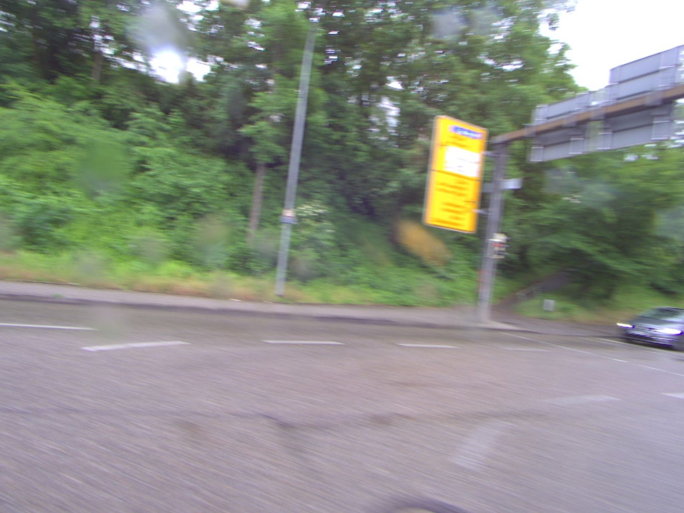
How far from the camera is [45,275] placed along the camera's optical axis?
421 inches

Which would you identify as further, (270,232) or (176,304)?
(270,232)

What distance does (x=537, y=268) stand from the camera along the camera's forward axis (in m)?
29.1

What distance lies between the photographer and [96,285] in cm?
1088

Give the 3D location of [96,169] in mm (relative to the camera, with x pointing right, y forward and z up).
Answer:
(-10070, 16990, 3423)

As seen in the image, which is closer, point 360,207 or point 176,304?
point 176,304

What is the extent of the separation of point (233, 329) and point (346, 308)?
247 inches

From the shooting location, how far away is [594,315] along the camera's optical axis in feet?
71.4

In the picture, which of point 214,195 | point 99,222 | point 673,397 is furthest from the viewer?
point 214,195

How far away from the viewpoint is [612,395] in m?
6.54

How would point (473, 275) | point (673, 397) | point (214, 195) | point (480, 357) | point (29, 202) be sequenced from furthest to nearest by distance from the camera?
point (473, 275) > point (214, 195) > point (29, 202) > point (480, 357) > point (673, 397)

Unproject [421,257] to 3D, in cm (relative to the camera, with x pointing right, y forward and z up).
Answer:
(394, 2158, -5)

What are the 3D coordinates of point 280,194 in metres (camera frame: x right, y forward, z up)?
(-3.13, 21.37, 2.96)

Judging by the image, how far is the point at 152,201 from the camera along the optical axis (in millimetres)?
17705

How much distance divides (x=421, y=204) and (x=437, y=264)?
174 inches

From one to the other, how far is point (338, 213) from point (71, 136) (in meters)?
11.3

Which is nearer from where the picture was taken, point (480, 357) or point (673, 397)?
point (673, 397)

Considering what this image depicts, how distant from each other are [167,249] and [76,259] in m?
2.79

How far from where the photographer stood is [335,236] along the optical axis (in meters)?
19.8

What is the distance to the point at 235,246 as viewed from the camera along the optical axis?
644 inches

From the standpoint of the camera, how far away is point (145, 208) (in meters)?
17.4

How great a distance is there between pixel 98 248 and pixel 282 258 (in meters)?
6.25

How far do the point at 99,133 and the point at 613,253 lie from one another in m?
23.8
